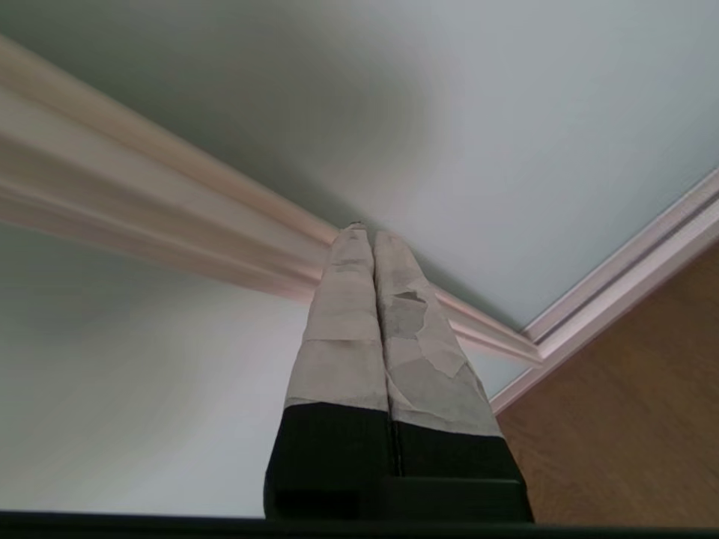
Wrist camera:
Question: Let me check the distance from point 717,344 to point 619,466. (Unit: mm)
Answer: 203

Question: Distance from point 547,358 to point 556,310? (Unit: mm)
Answer: 67

Question: Camera distance of point 556,310? (Unit: mm)
Answer: 671

Question: Distance of point 547,358 from the lens? (Unit: mm)
Answer: 672

